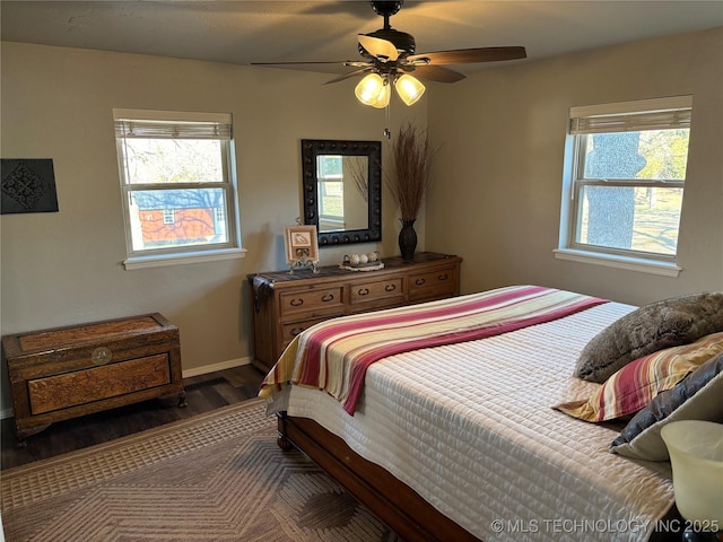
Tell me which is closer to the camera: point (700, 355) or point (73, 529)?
point (700, 355)

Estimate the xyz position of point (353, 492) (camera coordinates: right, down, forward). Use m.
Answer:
(-0.04, 0.97, 2.21)

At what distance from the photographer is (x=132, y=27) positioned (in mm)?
2725

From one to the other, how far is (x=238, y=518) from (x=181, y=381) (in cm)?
132

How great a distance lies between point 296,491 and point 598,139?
119 inches

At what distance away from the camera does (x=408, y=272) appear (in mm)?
4266

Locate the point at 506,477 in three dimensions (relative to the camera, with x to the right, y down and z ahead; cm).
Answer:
(43, 61, 151)

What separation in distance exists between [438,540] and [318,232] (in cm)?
287

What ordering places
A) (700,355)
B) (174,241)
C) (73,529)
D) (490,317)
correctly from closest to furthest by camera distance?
(700,355) → (73,529) → (490,317) → (174,241)

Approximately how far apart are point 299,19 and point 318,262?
2007 mm

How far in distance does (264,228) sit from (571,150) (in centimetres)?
238

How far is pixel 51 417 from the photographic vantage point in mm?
2936

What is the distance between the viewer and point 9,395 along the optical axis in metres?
3.24

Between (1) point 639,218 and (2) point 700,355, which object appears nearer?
(2) point 700,355

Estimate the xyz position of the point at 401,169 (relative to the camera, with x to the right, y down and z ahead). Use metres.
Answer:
(0.36, -0.90, 4.50)

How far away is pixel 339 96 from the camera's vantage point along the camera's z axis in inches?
167

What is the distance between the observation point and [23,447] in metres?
2.86

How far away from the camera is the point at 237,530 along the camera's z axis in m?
2.17

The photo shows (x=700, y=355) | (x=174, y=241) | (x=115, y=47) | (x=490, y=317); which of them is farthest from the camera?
(x=174, y=241)

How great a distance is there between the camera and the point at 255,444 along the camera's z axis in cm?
287

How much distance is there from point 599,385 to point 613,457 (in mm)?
480

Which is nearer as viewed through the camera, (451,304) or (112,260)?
(451,304)

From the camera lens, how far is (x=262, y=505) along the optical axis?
2.34 metres
